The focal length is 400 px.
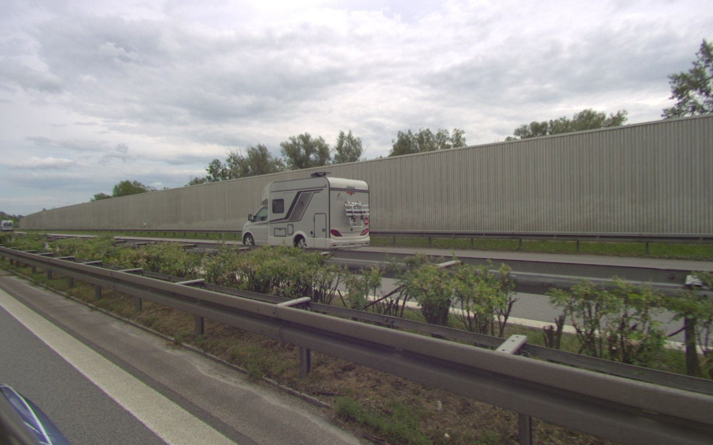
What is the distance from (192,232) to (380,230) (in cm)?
2458

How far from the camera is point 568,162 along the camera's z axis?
15.8m

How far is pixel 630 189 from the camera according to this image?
570 inches

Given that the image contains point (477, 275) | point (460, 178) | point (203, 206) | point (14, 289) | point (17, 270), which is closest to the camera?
point (477, 275)

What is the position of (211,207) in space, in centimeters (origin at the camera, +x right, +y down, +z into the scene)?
(-1210, -123, 3377)

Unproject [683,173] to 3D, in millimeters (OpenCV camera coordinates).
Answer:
(10985, -1610, 13556)

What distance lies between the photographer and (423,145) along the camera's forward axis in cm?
5529

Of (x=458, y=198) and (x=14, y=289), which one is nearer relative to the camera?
(x=14, y=289)

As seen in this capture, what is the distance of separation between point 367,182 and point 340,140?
2117 inches

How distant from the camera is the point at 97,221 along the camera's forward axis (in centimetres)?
5676

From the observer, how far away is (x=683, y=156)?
44.4 ft

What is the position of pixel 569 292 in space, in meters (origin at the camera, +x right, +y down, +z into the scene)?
(1.82, 0.58, 3.45)

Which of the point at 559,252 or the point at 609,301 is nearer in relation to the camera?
the point at 609,301

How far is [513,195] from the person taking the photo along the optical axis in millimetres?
17180

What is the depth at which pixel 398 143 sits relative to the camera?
5534cm

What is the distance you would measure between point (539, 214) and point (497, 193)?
1941mm

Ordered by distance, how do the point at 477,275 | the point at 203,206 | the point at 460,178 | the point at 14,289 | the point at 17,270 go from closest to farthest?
the point at 477,275 < the point at 14,289 < the point at 17,270 < the point at 460,178 < the point at 203,206

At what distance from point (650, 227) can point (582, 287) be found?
14.0 metres

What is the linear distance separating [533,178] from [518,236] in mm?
2885

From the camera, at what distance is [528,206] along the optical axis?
16.8 metres

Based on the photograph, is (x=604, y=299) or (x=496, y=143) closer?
(x=604, y=299)

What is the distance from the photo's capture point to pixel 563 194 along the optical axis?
15927mm

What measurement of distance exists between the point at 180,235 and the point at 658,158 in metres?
34.8
